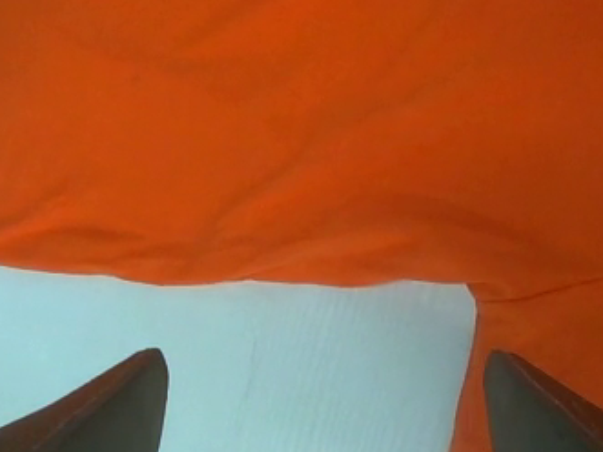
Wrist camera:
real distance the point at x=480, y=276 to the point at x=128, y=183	7.3 inches
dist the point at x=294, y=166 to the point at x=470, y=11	3.9 inches
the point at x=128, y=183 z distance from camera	14.5 inches
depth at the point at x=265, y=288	12.9 inches
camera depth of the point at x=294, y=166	12.7 inches
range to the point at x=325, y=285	12.3 inches
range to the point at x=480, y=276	11.0 inches
